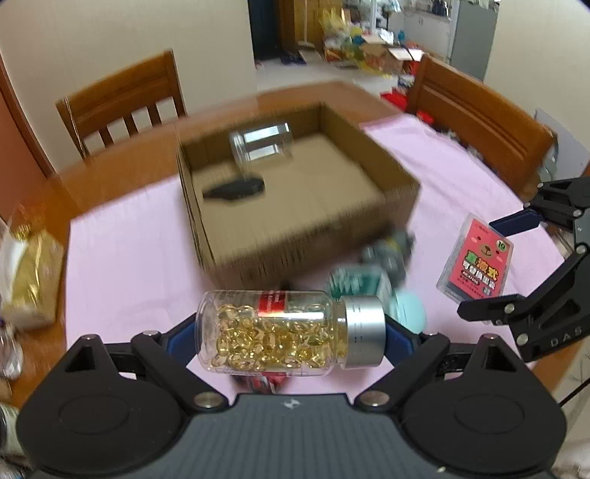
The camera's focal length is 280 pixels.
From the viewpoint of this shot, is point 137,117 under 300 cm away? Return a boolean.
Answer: True
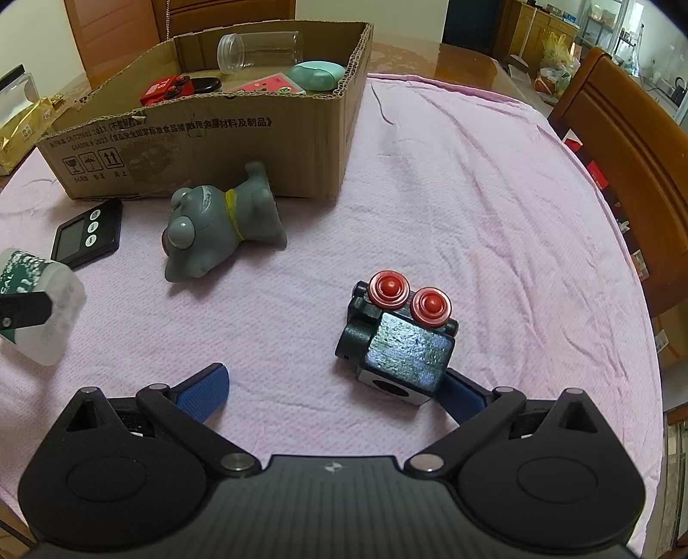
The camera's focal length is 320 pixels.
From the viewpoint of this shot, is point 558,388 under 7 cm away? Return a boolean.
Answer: False
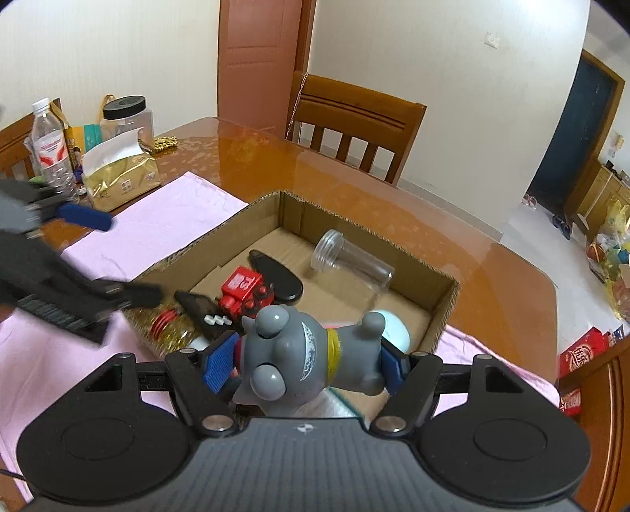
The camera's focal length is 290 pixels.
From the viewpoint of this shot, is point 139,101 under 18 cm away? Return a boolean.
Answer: False
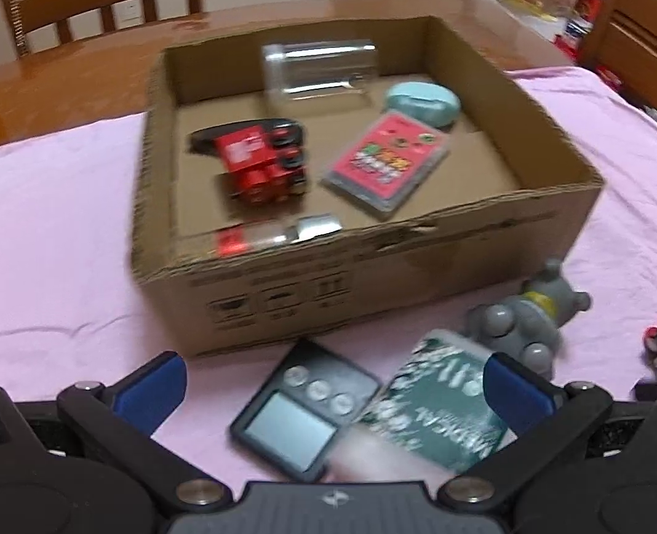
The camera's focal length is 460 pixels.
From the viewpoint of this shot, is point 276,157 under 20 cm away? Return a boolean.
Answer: False
